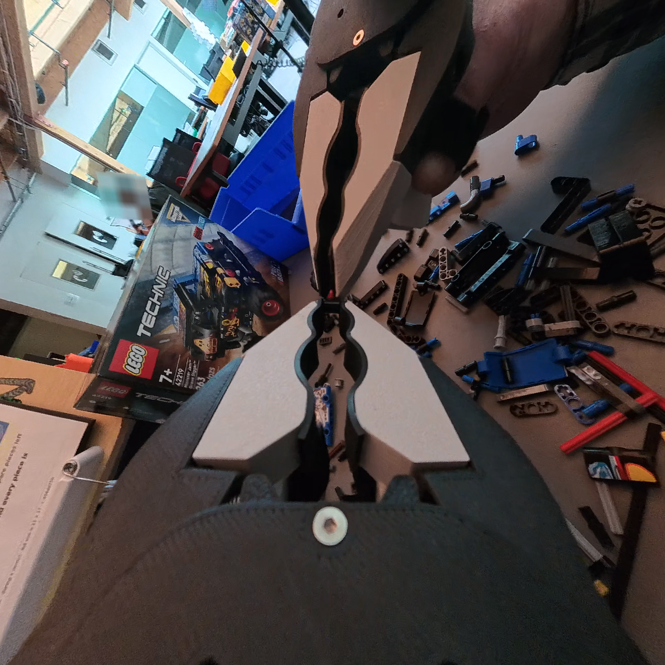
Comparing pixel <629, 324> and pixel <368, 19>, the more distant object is pixel <629, 324>.
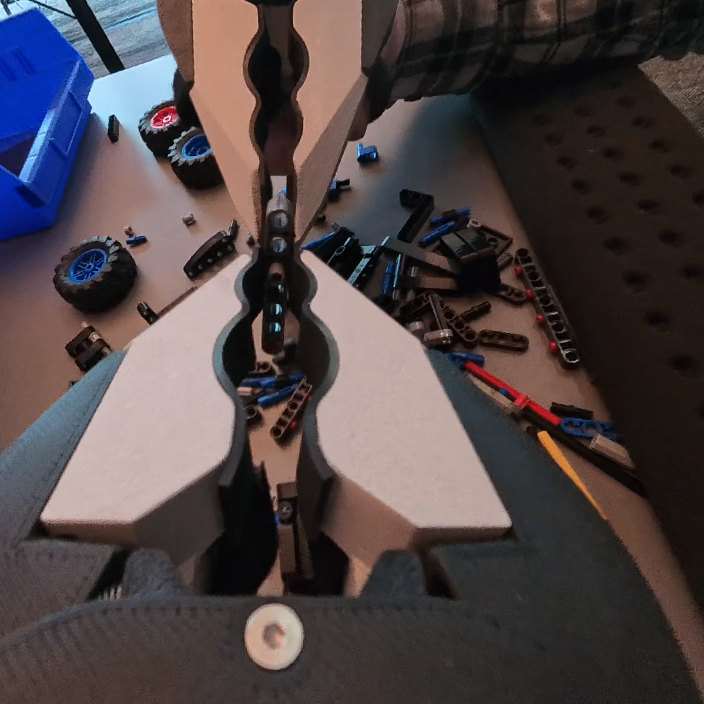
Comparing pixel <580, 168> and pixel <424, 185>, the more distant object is pixel <424, 185>.
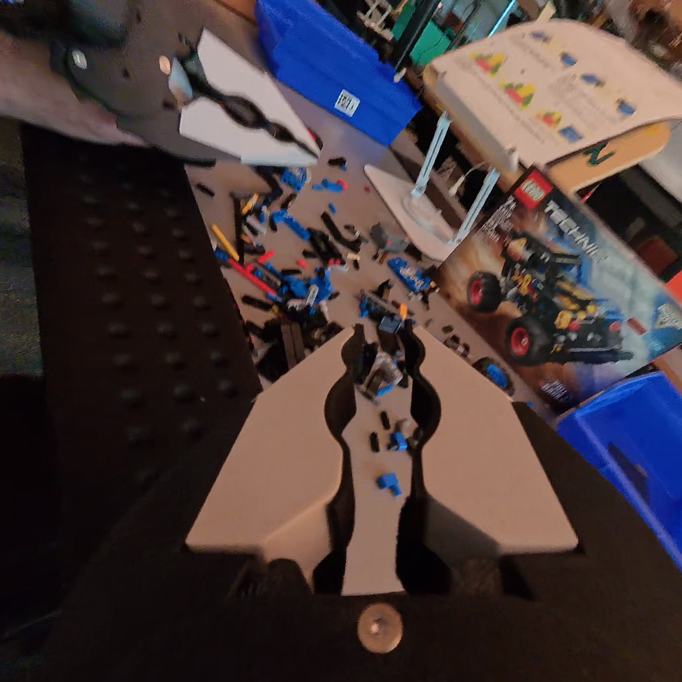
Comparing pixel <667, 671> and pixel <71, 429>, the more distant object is pixel <71, 429>.
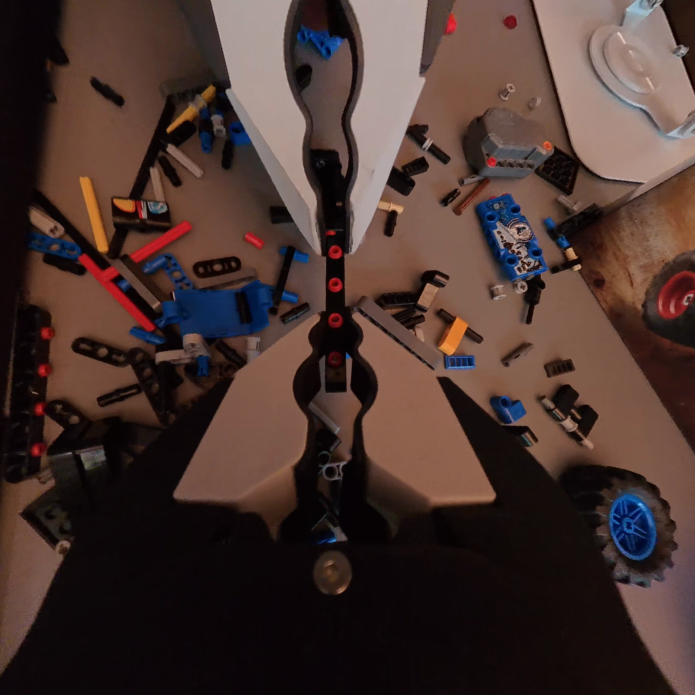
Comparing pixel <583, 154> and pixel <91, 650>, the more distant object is pixel <583, 154>.
